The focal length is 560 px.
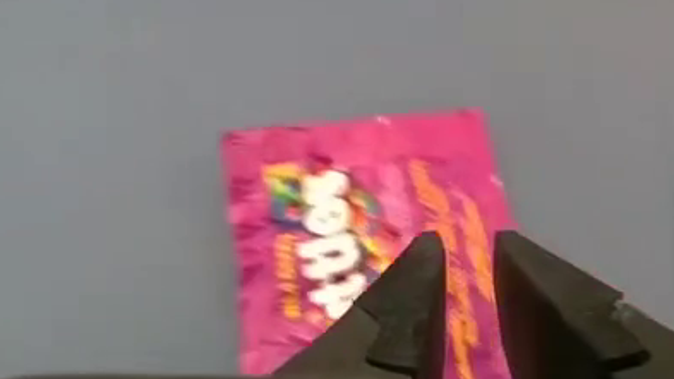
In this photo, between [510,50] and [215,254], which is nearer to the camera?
[215,254]

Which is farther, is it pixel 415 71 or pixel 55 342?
pixel 415 71

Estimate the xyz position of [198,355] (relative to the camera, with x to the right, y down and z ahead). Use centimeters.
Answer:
(-3.1, 3.8, 13.3)

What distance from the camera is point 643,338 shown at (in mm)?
61

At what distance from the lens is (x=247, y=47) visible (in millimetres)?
171

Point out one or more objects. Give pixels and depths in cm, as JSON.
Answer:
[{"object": "magenta packet", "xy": [366, 256], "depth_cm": 13.8}]

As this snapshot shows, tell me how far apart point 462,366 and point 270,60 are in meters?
0.102

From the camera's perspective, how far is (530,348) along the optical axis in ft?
0.253

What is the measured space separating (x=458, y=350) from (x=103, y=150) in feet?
0.346

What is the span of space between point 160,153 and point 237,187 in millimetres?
25

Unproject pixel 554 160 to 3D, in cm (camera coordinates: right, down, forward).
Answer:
(6.4, -0.9, 15.6)

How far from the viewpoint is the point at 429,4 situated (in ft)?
0.592

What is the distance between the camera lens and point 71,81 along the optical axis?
0.165m

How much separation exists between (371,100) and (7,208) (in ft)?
0.318

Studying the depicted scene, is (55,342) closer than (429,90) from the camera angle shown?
Yes

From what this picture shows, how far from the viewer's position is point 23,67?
16.6 cm

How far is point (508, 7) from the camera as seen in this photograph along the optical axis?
0.181 metres

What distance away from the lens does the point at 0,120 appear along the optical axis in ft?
0.522
